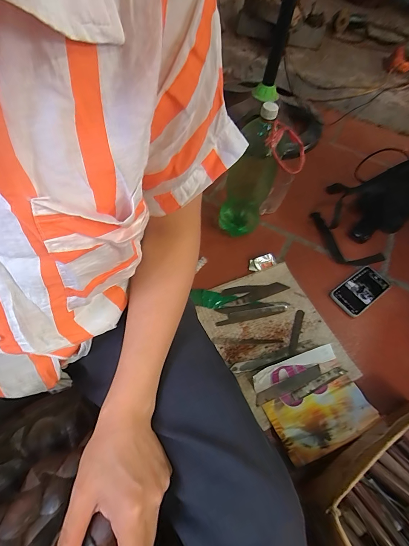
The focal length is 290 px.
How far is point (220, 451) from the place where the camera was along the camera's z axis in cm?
26.8

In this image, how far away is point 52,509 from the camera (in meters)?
0.248

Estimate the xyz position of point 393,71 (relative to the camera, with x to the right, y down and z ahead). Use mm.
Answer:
(740, -785, 1133)

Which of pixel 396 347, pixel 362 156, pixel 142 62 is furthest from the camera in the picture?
pixel 362 156

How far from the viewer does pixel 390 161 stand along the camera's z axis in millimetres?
914

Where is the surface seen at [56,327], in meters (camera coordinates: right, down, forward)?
(-0.139, 0.051, 0.273)

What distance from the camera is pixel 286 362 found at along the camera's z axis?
583 mm

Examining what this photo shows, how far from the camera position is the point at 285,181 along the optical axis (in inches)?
30.00

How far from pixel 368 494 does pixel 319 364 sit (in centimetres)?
21.8

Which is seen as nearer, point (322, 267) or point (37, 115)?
point (37, 115)

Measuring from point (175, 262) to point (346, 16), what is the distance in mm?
1620

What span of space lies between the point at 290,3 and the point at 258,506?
103.9 centimetres

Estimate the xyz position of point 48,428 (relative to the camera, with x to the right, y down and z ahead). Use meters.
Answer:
(-0.173, 0.172, 0.322)

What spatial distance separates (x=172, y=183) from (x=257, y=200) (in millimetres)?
483

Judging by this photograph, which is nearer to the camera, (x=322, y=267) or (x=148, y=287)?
(x=148, y=287)

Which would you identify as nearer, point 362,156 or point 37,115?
point 37,115

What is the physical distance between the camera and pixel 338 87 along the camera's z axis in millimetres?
1072

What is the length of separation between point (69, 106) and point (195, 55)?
0.289 feet

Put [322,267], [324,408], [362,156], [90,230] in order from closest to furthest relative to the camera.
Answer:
1. [90,230]
2. [324,408]
3. [322,267]
4. [362,156]

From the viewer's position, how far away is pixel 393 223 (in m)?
0.818

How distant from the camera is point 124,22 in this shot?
158 millimetres

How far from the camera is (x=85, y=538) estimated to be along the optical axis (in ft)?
0.785

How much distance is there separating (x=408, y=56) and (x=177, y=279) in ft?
4.825
